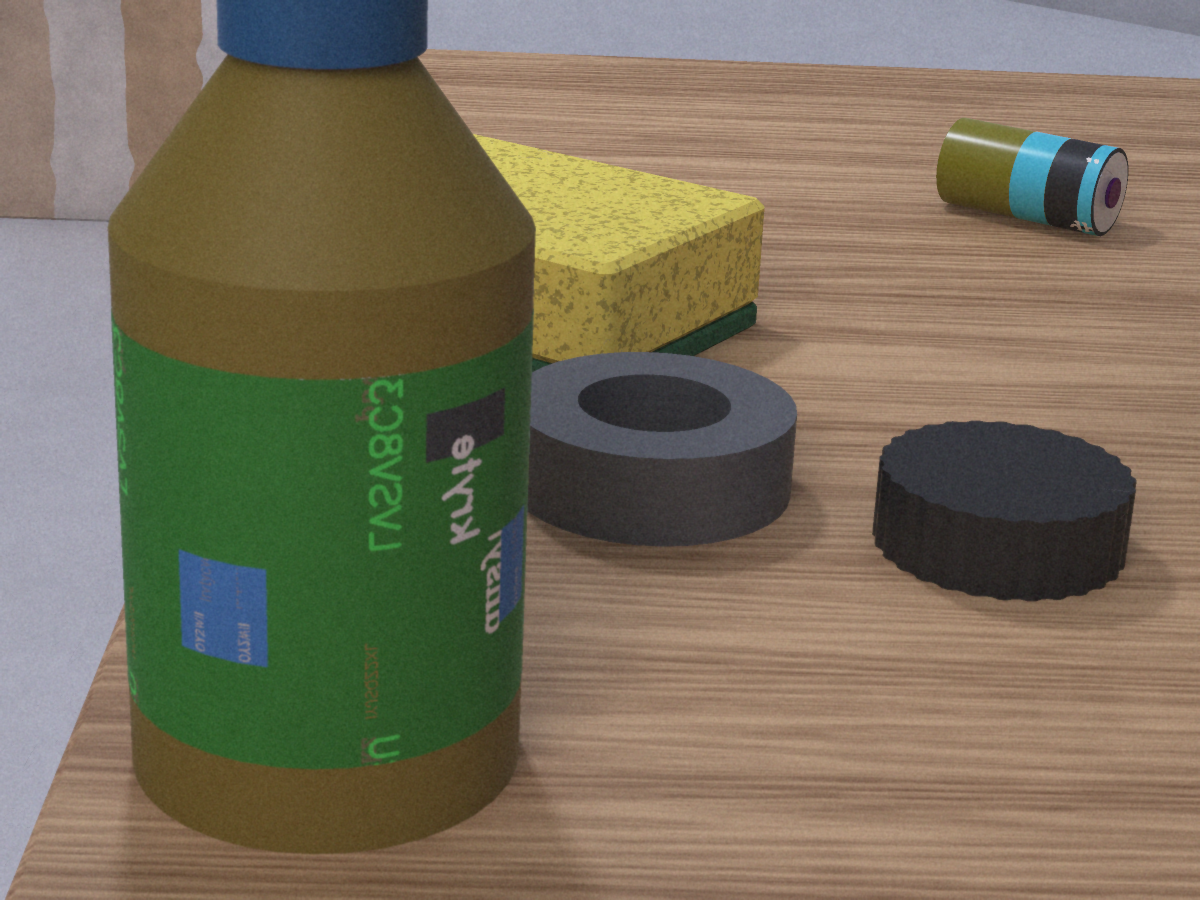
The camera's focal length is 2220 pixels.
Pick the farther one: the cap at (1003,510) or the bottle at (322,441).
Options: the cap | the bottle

the cap

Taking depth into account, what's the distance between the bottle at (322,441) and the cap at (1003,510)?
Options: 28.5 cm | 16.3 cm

16.3 cm

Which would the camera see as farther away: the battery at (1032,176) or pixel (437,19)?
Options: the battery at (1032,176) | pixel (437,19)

pixel (437,19)

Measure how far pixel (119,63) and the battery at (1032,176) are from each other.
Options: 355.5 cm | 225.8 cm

225.8 cm

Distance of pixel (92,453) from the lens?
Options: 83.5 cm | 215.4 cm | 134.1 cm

215.4 cm

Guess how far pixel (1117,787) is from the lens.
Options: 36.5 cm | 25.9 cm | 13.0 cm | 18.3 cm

36.5 cm

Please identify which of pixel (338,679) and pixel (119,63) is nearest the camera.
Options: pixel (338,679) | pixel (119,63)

pixel (338,679)

